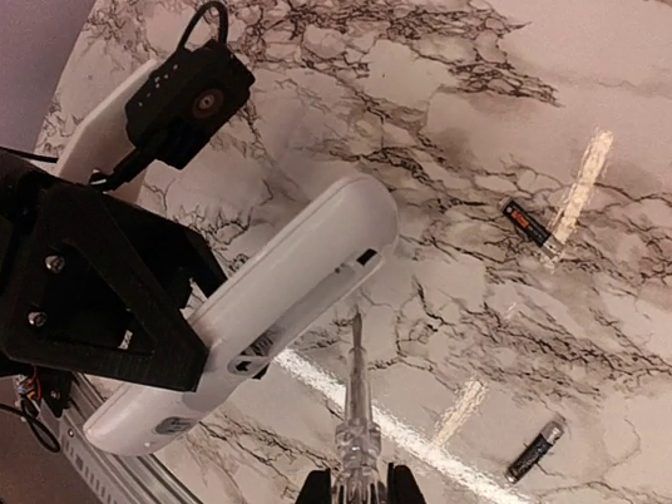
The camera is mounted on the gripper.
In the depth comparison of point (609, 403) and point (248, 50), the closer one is point (609, 403).
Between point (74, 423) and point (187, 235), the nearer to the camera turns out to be point (187, 235).
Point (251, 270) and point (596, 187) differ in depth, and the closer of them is point (251, 270).
